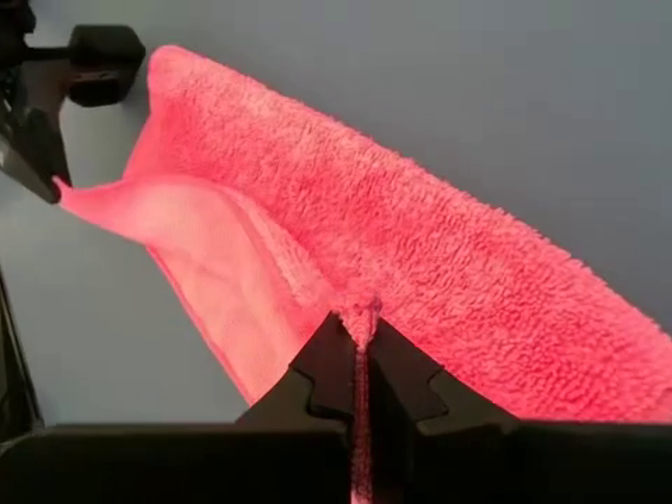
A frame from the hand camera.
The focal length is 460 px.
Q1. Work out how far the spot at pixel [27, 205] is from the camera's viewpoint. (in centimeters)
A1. Roughly 41.1 cm from the viewpoint.

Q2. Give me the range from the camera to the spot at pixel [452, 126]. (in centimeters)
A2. 17.5 cm or so.

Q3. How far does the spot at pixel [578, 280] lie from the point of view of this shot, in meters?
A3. It's roughly 0.149 m from the lens.

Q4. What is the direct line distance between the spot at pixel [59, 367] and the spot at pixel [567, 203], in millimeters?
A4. Just about 366 mm.

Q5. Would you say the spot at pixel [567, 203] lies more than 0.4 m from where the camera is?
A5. no

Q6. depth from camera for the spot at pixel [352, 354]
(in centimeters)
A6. 8.3 cm.

